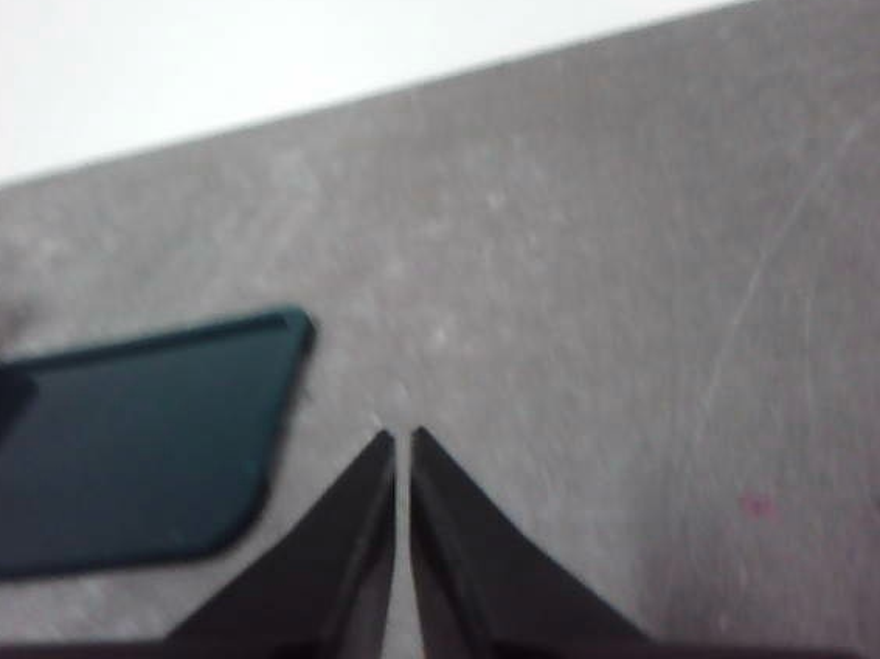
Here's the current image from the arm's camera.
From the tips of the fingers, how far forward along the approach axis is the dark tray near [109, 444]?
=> about 20.6cm
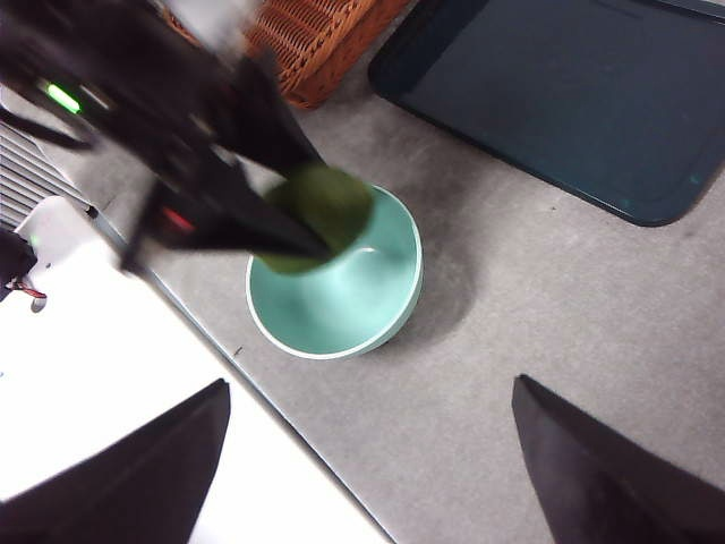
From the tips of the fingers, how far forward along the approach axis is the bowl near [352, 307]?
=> about 22.6cm
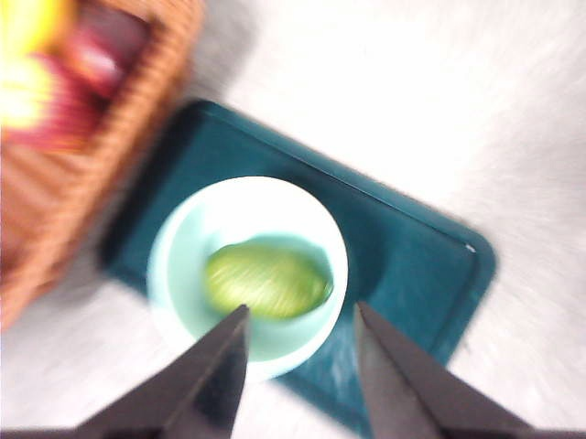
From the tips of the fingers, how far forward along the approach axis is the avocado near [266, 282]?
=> about 11.5cm
